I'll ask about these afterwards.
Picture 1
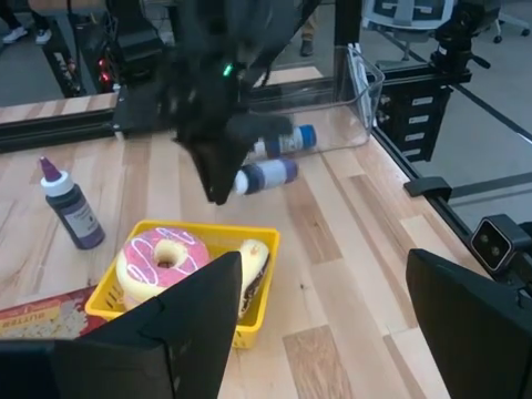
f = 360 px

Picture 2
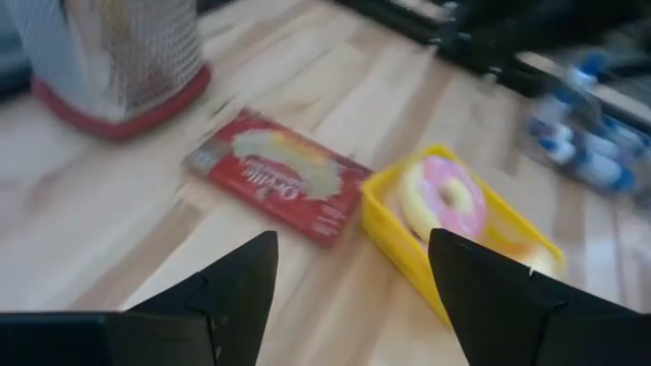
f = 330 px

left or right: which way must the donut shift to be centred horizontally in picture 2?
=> left
